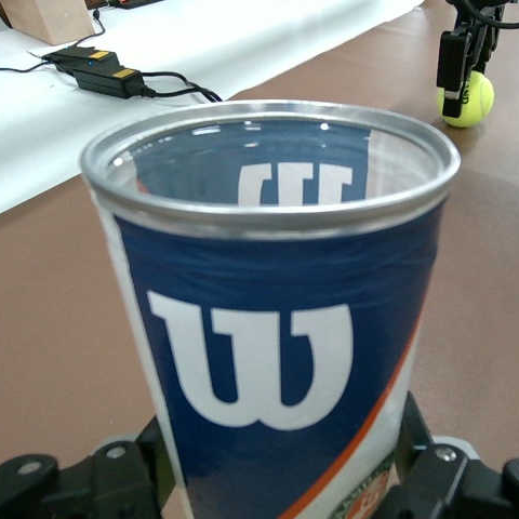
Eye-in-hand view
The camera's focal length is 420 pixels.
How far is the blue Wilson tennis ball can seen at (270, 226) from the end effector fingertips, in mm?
Roughly 111 millimetres.

